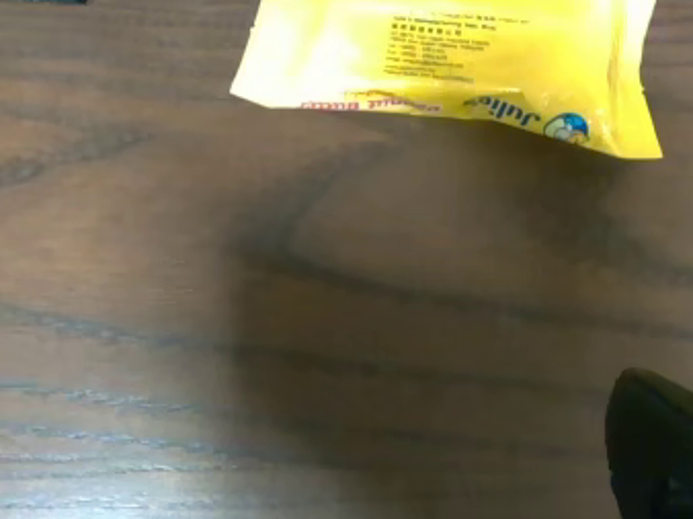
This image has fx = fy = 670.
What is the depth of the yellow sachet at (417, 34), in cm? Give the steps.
Physical size ≈ 12.1 cm
Edges: (254, 17), (642, 59)
Size in the image = sqrt((642 - 254)^2 + (59 - 17)^2) = 390 px
Depth = focal length * physical size / size in the image = 670 * 12.1 / 390 = 20.8 cm
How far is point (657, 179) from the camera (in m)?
0.209
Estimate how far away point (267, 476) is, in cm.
18.3
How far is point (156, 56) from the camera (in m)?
0.227
